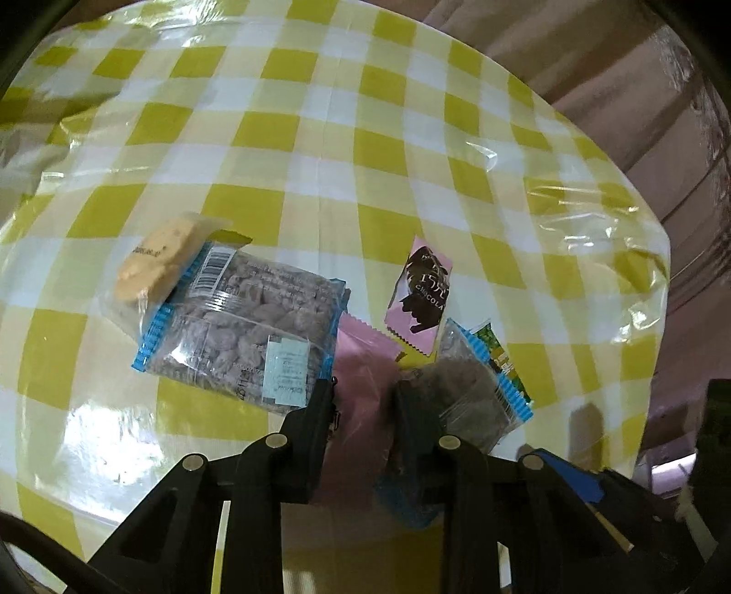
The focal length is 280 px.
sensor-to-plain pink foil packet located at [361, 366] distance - 0.12 metres
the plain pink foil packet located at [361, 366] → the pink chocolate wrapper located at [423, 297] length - 0.07 metres
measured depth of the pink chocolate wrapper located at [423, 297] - 0.16 metres
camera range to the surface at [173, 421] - 0.10 metres
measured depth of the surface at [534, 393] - 0.18 metres
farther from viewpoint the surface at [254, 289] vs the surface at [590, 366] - the surface at [590, 366]
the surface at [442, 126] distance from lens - 0.28 metres
